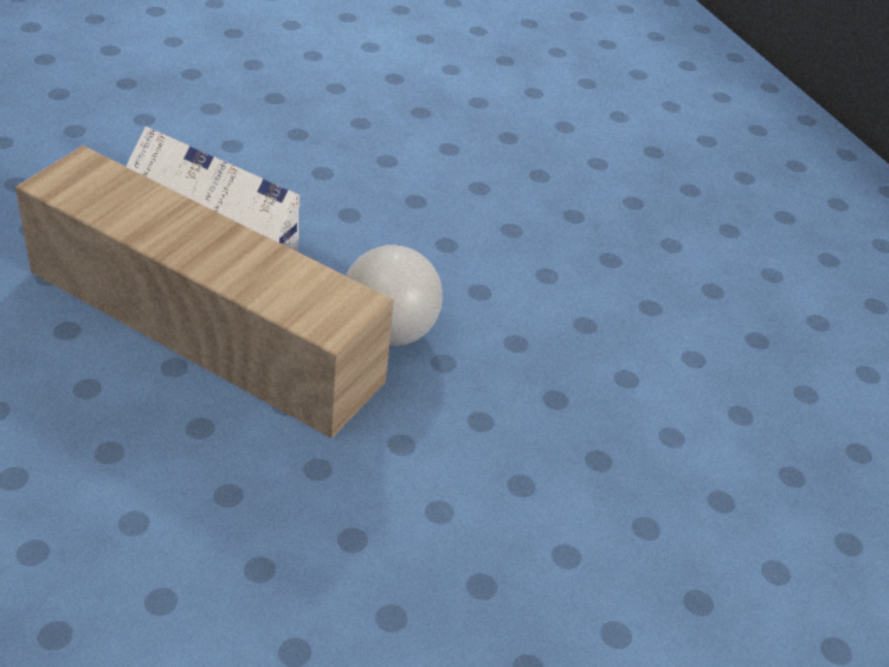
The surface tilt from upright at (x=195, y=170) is 48°.
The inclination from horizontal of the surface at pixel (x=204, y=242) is 0°.
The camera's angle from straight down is 47°.
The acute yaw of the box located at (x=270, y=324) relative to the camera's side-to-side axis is 31°.
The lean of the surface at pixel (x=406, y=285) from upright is 53°.
